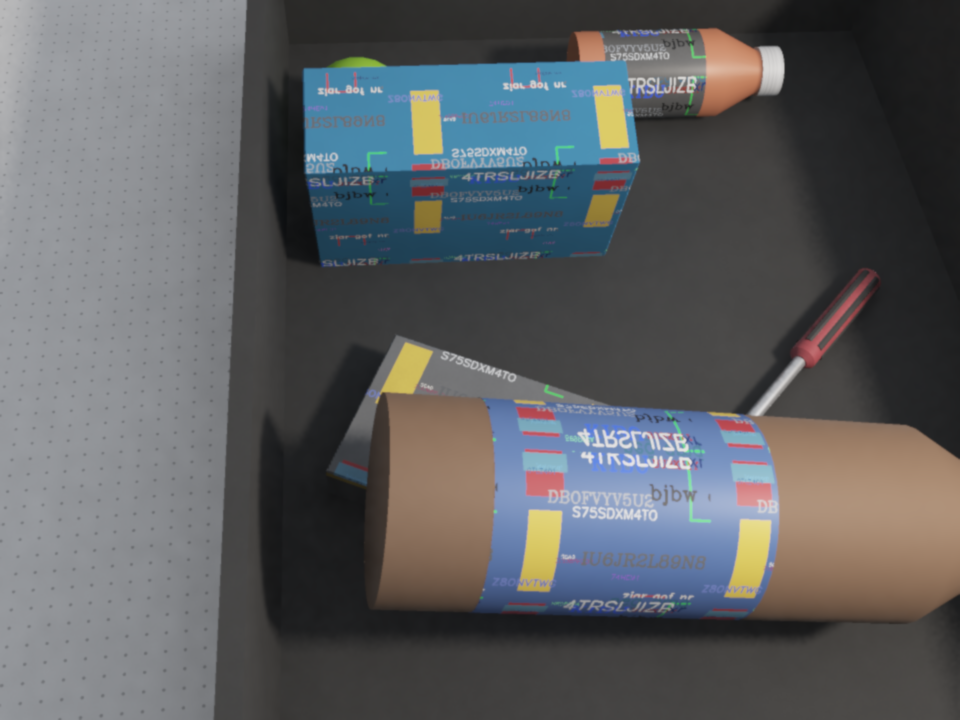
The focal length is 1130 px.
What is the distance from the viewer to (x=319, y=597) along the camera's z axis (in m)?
0.532

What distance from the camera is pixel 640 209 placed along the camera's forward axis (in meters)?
0.676

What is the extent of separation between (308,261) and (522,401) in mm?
223

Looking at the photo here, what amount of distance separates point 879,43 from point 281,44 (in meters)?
0.381

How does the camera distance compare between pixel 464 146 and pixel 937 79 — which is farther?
pixel 937 79

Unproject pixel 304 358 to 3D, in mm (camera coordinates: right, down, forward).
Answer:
(-94, -1, 607)

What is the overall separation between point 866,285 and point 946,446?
99 millimetres

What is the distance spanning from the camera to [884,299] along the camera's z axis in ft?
2.117

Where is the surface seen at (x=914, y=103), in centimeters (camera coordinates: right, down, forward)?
(26.4, -15.6, 68.9)

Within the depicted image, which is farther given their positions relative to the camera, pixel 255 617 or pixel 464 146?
pixel 464 146

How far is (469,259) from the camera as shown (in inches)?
25.46

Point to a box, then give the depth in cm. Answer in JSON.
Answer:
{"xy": [467, 160], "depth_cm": 55.1}

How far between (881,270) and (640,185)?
0.149 m

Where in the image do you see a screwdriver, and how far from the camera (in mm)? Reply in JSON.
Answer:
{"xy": [823, 333], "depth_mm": 611}

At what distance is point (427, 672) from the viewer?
51.4 centimetres

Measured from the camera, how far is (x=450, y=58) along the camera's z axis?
74.3 cm

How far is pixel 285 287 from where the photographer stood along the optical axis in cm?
63.0

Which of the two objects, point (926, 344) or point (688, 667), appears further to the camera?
point (926, 344)

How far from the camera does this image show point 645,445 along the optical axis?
0.449m
